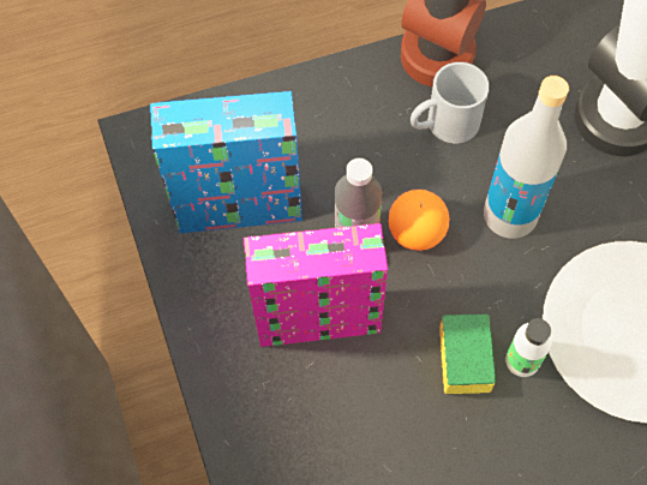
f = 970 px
Would the sponge seen at (467, 354) be more than 240 centimeters from the camera in this shot? Return JSON.
Answer:
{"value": false}
between the plate seen at (639, 331) and the spot at (321, 267) which is further from camera
Return JSON.
Answer:
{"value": "plate seen at (639, 331)"}
By how much does the camera's distance to the spot at (472, 24) exceed its distance to the spot at (222, 132)? Report lengths in centimetres. Return JSON.
Answer:
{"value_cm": 20}
How far is the box seen at (228, 160) from me, looking through this camera? Report lengths in centimetres. Return JSON.
Answer:
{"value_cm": 117}
Looking at this photo, what's the depth of the spot at (579, 143)? Report lengths in centimetres. Return JSON.
Answer:
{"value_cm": 138}
